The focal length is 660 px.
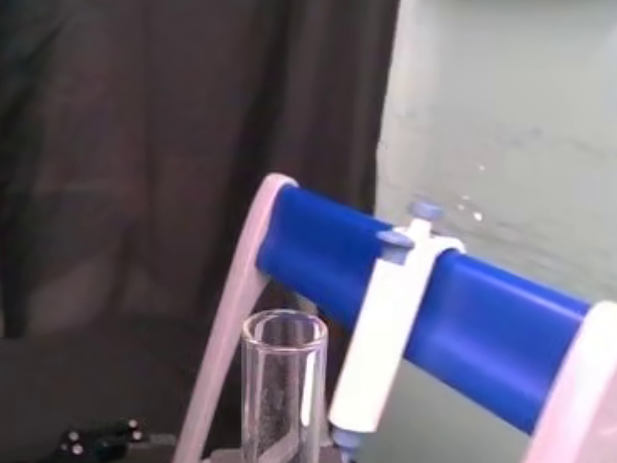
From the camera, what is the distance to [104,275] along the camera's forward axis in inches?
32.67

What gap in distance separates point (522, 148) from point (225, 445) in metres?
0.47

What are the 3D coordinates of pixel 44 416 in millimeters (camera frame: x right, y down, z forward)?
(-265, 187, 630)

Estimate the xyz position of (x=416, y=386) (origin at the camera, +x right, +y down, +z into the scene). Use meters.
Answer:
(0.151, 0.221, 0.957)

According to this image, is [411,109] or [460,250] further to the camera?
[411,109]

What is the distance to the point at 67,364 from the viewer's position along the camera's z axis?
0.73 m

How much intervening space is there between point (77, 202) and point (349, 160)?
355 millimetres

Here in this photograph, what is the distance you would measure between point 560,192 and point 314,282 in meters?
0.41

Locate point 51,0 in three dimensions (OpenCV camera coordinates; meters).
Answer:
(-0.275, -0.247, 0.685)

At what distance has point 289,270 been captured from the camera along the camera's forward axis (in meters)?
0.49

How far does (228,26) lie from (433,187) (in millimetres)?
334

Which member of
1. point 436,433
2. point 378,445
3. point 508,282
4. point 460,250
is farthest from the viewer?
point 378,445

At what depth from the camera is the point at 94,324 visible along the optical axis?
82.4cm

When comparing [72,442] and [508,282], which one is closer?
[508,282]

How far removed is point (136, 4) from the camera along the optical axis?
0.74 metres

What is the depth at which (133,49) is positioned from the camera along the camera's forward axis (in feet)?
2.47

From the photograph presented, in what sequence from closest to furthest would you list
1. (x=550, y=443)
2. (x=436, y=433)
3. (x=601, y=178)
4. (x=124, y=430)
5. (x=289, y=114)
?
(x=550, y=443) → (x=124, y=430) → (x=601, y=178) → (x=289, y=114) → (x=436, y=433)

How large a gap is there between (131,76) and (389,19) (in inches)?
12.87

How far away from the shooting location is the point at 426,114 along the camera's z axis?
0.89 metres

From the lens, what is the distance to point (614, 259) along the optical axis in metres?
0.73

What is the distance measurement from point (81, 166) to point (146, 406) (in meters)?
0.30

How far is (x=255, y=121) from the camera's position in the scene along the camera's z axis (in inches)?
33.74

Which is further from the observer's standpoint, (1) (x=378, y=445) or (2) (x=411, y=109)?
(1) (x=378, y=445)
